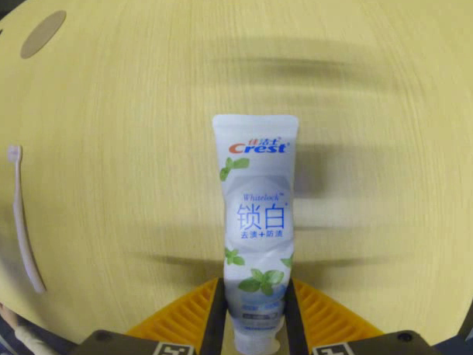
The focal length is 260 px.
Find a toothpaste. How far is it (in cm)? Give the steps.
Location: (257, 217)
Opposite edges: (225, 235), (293, 236)
Apparent size = sqrt((293 - 225)^2 + (236 - 235)^2) = 68 px
Physical size ≈ 3.2 cm
Distance from the camera = focal length * physical size / apparent size = 260 * 3.2 / 68 = 12.2 cm
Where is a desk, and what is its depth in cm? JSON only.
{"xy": [416, 124], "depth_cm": 13.4}
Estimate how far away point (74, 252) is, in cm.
15.7
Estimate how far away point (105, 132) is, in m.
0.155
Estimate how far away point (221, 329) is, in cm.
10.6
